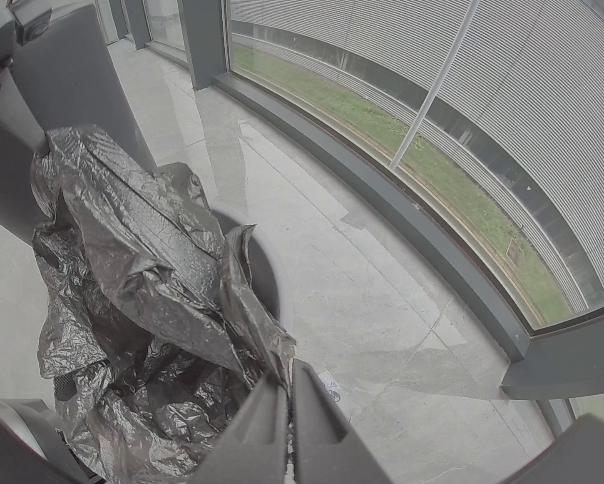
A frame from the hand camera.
Where along the depth axis is the point at (393,133), counting from the camera, in cm? Digits only.

46.6

Not the pixel distance, the real one: how far is the point at (282,186) from the point at (393,133), in cm? Digits only.

29.8

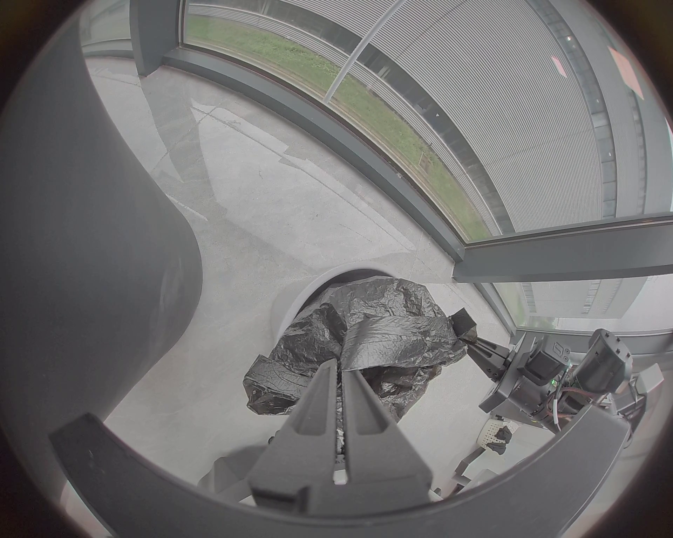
Where along the depth axis is the point at (253,197), counting from the camera, in cm? Digits only.

38.1

Not the pixel distance, the real one: how far is the point at (249,313) from the point at (369,102), in cm? Digits only.

61.0

